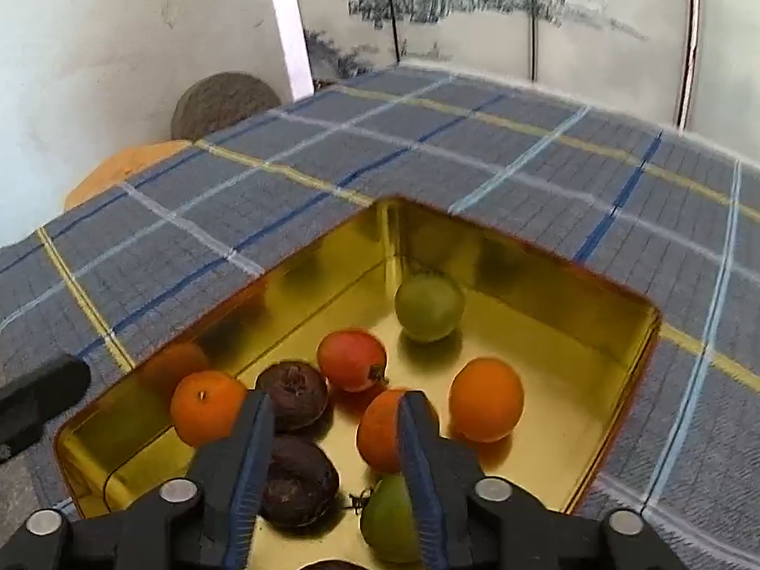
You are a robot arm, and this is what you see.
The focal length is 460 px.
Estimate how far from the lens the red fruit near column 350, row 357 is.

approximately 212 mm

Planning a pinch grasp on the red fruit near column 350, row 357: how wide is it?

approximately 33 mm

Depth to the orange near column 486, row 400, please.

approximately 181 mm

